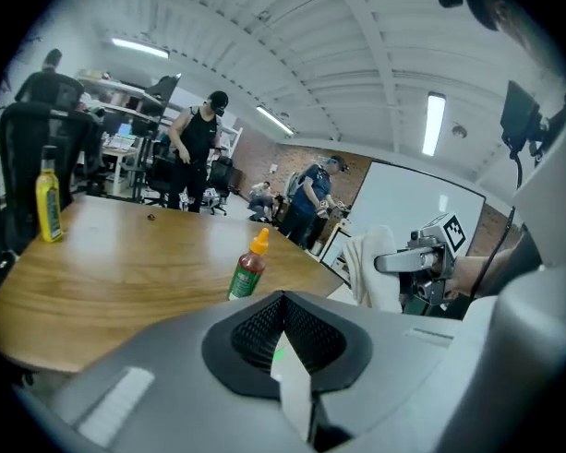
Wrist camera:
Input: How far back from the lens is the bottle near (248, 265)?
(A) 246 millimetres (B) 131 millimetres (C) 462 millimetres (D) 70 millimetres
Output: (A)
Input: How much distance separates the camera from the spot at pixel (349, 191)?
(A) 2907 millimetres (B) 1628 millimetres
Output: (A)
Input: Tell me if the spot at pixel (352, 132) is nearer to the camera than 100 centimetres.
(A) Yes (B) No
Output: (B)
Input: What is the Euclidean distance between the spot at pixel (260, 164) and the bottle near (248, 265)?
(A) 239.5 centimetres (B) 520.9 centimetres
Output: (B)
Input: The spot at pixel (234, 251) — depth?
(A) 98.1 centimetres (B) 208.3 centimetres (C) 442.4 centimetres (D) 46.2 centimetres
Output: (D)
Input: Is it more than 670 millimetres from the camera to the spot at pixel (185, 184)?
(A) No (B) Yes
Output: (B)
